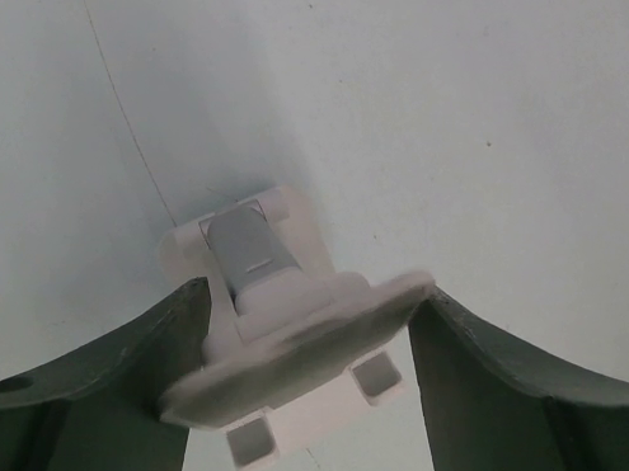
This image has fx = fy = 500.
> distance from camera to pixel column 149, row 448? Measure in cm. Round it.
It's roughly 10 cm from the lens.
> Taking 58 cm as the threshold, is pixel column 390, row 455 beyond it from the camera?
no
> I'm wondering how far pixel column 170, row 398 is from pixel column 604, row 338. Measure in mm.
About 235 mm.
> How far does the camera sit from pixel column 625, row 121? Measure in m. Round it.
About 0.26 m from the camera.
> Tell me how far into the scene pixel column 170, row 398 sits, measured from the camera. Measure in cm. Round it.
I'd estimate 10 cm.
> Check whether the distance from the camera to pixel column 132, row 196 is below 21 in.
yes
